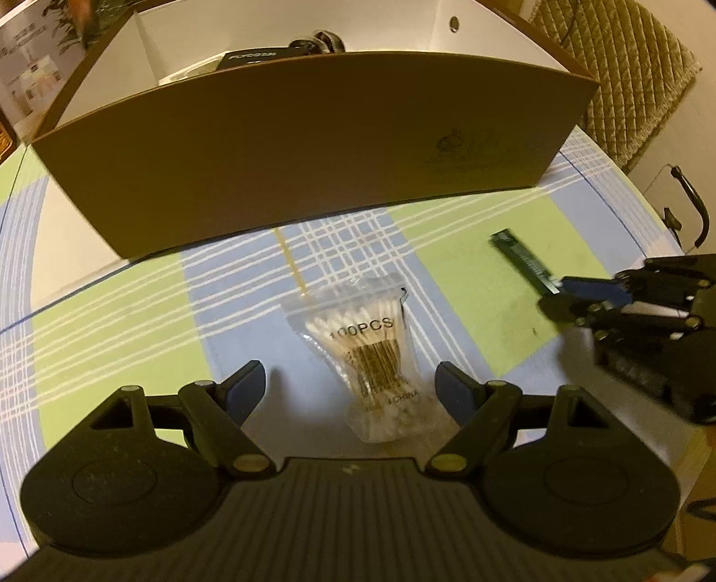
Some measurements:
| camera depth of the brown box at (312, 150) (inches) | 6.5 |
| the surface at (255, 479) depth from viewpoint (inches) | 2.3 |
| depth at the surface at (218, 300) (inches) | 7.6 |
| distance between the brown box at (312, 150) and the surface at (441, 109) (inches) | 2.8 |
